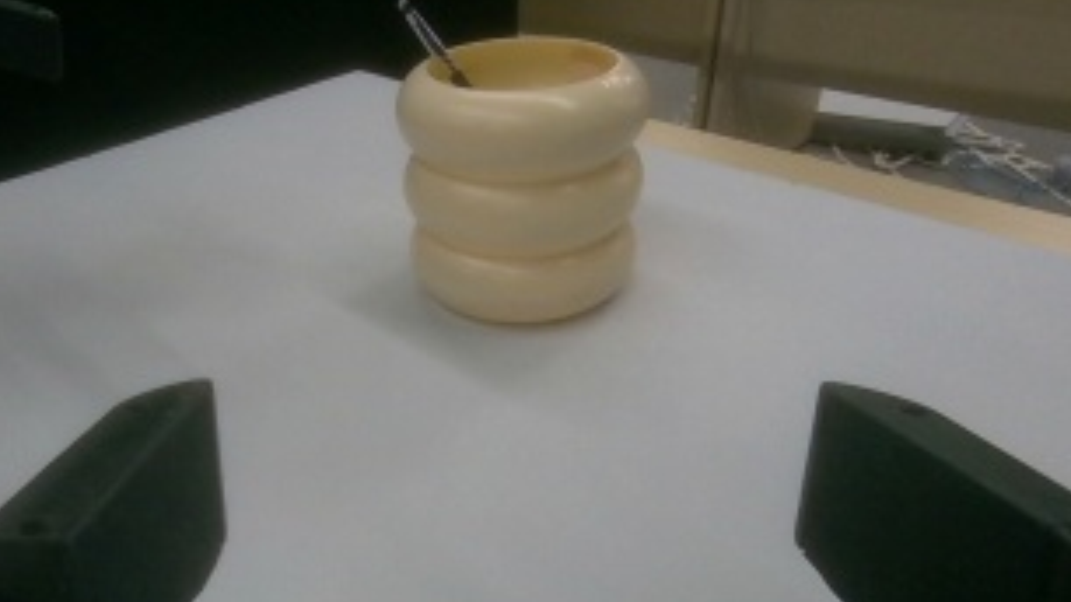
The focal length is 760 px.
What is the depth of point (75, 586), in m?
0.065
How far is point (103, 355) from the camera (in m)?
0.334
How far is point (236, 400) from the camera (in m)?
0.303
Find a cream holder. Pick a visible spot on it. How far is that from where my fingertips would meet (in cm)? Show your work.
Where the fingertips would meet: at (500, 411), depth ≈ 11.2 cm
Cream holder: at (526, 166), depth ≈ 28.3 cm
Forward = object depth - fingertip depth = 28.3 - 11.2 = 17.1 cm
Right of the fingertips ≈ 2.3 cm
Down from the fingertips ≈ -8.1 cm
Total distance = sqrt(forward^2 + right^2 + down^2) = sqrt(17.1^2 + 2.3^2 + (-8.1)^2) = 19.1 cm
